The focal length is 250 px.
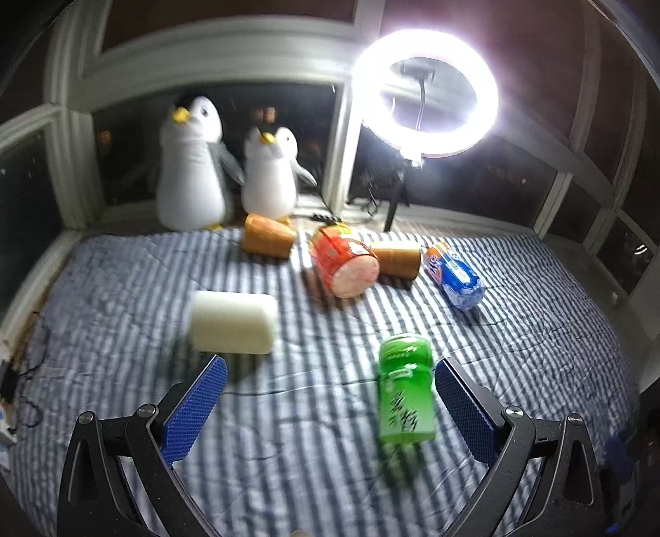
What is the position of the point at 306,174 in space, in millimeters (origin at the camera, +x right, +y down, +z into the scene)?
(-52, -224, 501)

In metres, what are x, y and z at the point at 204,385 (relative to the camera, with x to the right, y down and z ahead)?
(-0.053, 0.043, 0.090)

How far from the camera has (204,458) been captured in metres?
0.192

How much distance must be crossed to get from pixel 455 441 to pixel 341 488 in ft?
0.486

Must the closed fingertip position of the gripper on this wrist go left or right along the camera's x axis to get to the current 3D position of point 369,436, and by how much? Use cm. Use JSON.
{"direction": "right", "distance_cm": 4.3}

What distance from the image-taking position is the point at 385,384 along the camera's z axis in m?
0.256

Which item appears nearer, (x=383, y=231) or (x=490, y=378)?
(x=490, y=378)

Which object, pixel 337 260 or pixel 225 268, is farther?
pixel 225 268

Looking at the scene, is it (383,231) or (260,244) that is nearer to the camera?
(260,244)

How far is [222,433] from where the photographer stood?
0.719 feet

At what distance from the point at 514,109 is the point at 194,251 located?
34.06 inches

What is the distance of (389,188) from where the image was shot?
557 millimetres

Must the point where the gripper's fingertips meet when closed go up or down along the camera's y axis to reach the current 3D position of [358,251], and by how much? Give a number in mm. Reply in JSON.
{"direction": "up", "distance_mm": 77}

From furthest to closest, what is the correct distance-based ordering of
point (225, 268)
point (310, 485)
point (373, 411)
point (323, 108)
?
point (323, 108) → point (225, 268) → point (373, 411) → point (310, 485)

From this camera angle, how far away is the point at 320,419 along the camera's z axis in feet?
0.828

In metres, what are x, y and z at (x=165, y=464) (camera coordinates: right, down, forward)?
(-0.045, 0.049, 0.044)

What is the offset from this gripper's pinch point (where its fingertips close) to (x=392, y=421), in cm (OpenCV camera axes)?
(6.1, 10.1, 8.7)

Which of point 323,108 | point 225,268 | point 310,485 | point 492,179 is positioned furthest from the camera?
point 492,179

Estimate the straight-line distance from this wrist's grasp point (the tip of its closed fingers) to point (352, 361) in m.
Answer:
0.198

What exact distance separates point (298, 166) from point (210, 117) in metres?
0.213

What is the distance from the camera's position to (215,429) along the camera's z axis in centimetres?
22.0

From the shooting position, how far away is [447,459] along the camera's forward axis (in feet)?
0.726

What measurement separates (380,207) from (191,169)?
0.472 metres

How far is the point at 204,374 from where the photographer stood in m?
0.091

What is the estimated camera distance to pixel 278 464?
0.206 metres

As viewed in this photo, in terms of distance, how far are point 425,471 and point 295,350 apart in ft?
0.723

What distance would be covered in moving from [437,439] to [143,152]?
81.5cm
